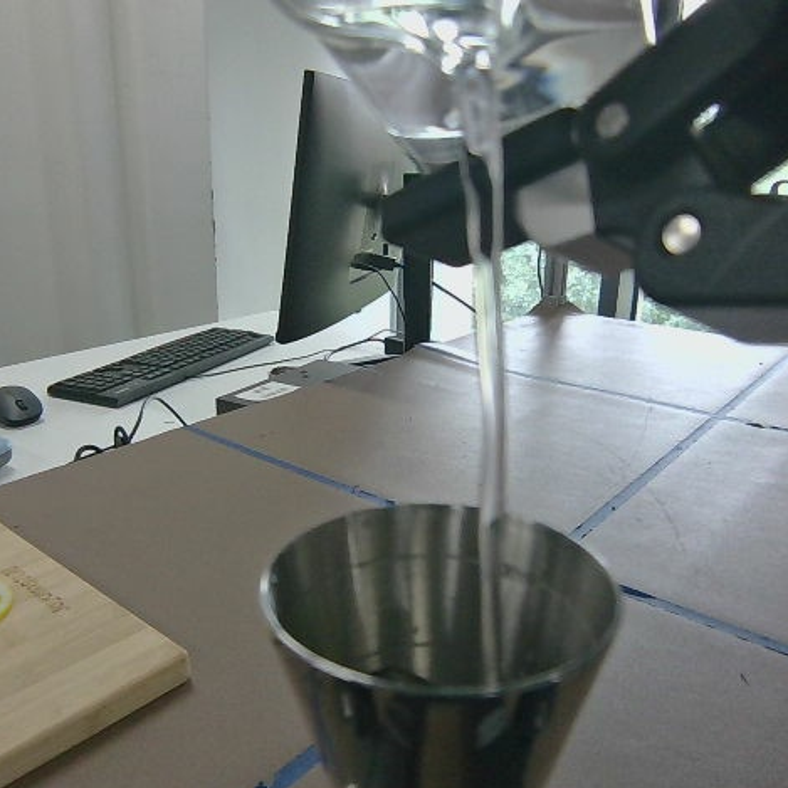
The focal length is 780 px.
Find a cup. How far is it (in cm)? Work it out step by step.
Position in the image: (425, 718)
Edges: (281, 655), (604, 655)
Span in the image = 604 - 281 = 323 px
Real span ≈ 5.0 cm
Distance = focal length · real span / span in the image = 780 · 5.0 / 323 = 12.1 cm
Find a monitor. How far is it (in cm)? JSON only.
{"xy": [351, 163], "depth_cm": 101.5}
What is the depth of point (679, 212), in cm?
9.1
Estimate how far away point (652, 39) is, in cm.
10.0
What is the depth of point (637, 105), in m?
0.099
